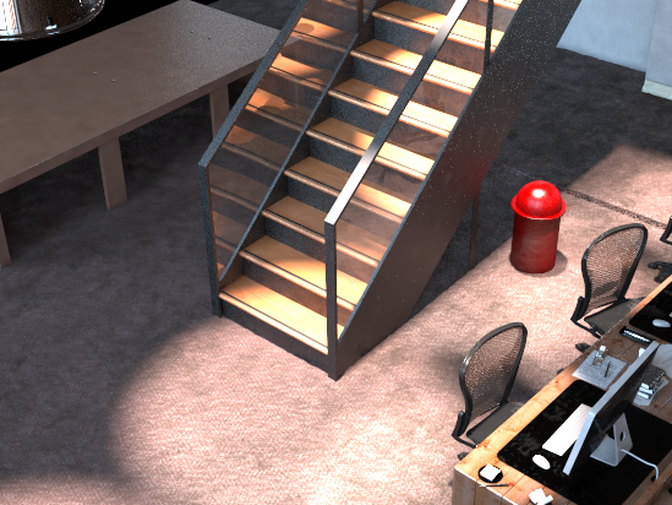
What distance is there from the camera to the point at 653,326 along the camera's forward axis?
22.0 feet

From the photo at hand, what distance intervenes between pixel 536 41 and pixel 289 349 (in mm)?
2870

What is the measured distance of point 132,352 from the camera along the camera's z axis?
7.72 metres

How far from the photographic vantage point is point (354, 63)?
821 cm

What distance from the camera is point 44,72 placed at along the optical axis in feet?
32.4

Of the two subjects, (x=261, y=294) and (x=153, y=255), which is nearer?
(x=261, y=294)

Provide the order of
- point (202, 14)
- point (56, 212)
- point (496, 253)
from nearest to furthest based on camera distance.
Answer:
1. point (496, 253)
2. point (56, 212)
3. point (202, 14)

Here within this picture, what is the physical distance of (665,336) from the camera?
21.7 ft

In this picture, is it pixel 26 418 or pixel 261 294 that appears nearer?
pixel 26 418

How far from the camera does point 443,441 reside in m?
6.94

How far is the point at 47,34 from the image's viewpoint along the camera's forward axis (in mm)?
2758

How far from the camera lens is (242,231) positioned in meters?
7.95

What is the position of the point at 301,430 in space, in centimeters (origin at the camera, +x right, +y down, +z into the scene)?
(-22, 116, 704)

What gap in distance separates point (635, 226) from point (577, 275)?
4.60 ft

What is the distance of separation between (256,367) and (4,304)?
82.8 inches

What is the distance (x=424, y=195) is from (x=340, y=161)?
82 centimetres

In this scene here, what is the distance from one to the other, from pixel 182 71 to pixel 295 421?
13.3 ft

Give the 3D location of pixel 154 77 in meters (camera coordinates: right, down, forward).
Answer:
(-1.63, -1.57, 9.77)

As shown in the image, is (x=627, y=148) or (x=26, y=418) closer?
(x=26, y=418)

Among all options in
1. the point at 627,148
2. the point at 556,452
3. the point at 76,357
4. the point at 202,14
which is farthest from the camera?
the point at 202,14

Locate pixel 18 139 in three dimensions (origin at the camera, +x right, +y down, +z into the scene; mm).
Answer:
(-2587, -923, 8849)

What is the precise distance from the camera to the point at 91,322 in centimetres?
801

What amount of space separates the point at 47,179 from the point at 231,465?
160 inches
